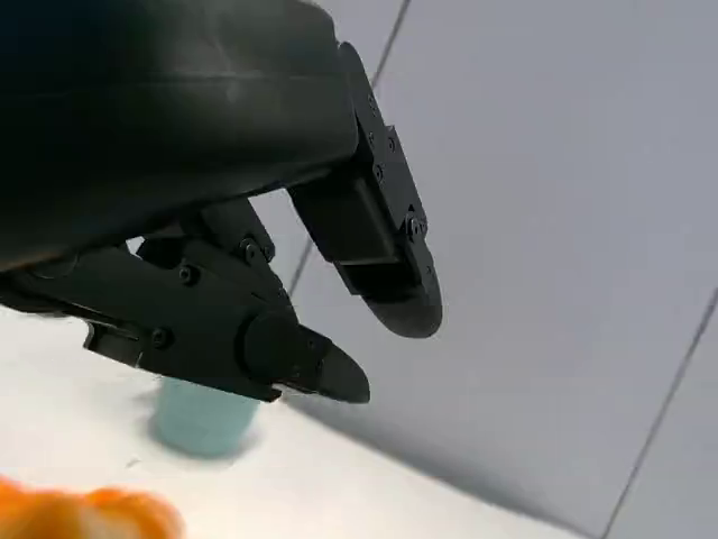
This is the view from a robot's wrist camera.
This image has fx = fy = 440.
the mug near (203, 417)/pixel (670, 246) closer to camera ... the mug near (203, 417)
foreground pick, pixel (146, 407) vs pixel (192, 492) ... pixel (192, 492)
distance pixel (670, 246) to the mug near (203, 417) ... 42.2 cm
